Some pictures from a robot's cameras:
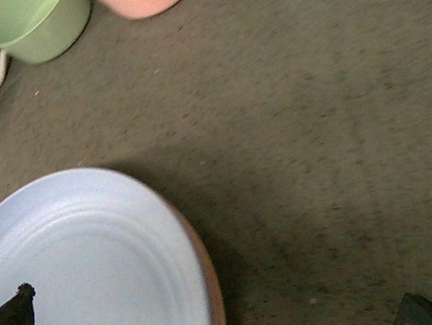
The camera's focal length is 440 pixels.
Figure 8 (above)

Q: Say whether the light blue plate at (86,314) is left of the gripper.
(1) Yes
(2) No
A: (1) Yes
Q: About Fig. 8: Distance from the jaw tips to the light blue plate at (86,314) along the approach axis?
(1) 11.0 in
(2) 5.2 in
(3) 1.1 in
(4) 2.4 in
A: (2) 5.2 in
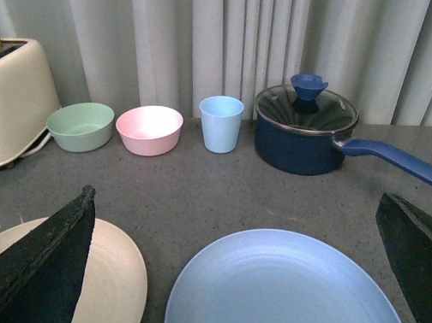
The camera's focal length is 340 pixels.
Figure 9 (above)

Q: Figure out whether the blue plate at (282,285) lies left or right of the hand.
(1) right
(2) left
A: (1) right
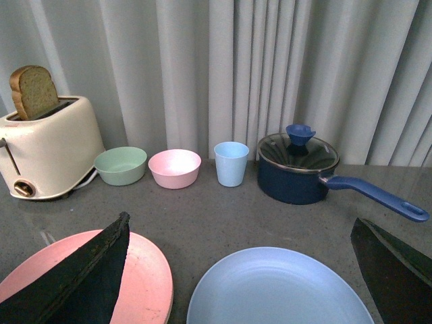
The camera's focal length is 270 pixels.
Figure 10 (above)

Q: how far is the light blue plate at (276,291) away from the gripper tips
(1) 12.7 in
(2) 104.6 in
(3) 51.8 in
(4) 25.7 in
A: (1) 12.7 in
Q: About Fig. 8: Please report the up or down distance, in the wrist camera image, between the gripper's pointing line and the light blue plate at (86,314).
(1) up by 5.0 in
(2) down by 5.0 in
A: (2) down by 5.0 in
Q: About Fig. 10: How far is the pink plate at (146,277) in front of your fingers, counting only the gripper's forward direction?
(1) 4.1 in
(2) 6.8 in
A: (2) 6.8 in
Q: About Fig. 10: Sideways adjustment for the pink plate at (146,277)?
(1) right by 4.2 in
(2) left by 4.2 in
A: (2) left by 4.2 in
